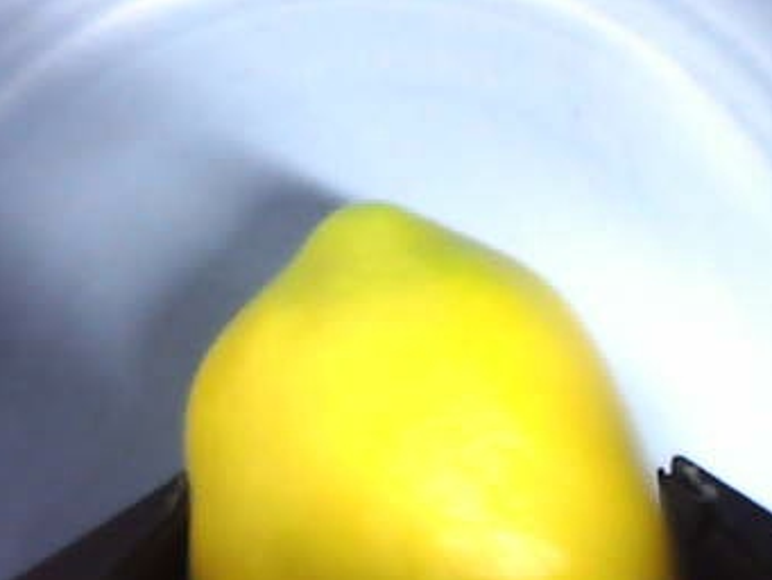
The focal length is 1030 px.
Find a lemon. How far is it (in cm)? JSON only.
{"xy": [426, 524], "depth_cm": 9.8}
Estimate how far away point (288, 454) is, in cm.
10.5
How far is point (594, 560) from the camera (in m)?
0.102
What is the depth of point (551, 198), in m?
0.180
